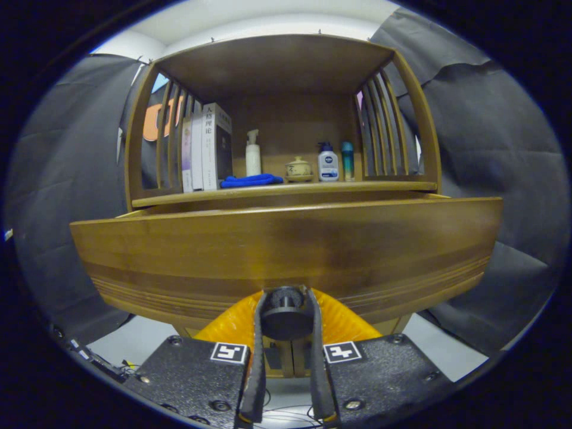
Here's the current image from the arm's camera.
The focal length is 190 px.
which one is more distant pixel (x=332, y=168) or pixel (x=308, y=319)
Reply in plain English.
Pixel (x=332, y=168) is farther.
which one is more distant pixel (x=386, y=286) or pixel (x=233, y=131)
Reply in plain English.
Pixel (x=233, y=131) is farther.
which one is more distant pixel (x=226, y=272) or pixel (x=338, y=316)
Reply in plain English.
Pixel (x=226, y=272) is farther.
Give me the depth of pixel (x=294, y=106). Reply in plain English.
Somewhere near 21 inches.
